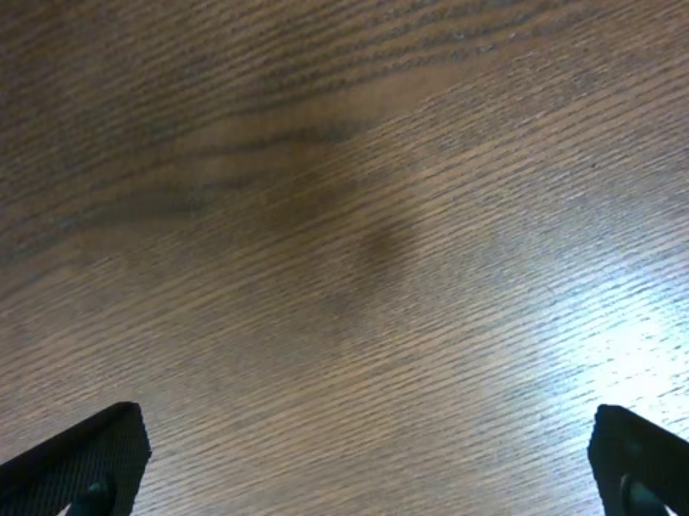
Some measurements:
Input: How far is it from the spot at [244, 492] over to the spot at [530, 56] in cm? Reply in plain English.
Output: It's about 17.5 centimeters.
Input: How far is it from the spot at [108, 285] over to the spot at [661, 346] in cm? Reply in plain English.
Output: It's about 18.5 centimeters.
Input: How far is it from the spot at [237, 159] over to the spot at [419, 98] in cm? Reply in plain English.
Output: It's about 6.0 centimeters.
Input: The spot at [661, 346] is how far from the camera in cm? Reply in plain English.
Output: Estimated at 14.8 centimeters.
